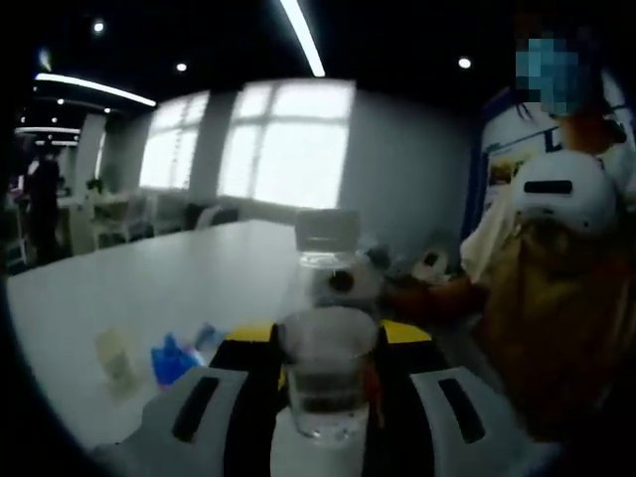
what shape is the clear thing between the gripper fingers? roughly cylindrical
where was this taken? Indoors, in what looks like an office or lab with a long white table.
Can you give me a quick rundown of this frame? The gripper is in front with a clear plastic container between its fingers, next to a long white table with a small crumpled blue item and a pale item on it. A person in a brown garment stands on the right with a white device at chest height. Behind are bright windows, a dark ceiling with strip lights, and another figure far off on the left.
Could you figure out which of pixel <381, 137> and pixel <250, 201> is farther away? Pixel <250, 201>
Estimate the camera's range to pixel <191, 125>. About 264 cm
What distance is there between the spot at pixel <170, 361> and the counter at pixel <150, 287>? About 38 cm
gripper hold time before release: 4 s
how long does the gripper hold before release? 4 s
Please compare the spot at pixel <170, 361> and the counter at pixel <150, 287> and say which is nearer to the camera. The spot at pixel <170, 361>
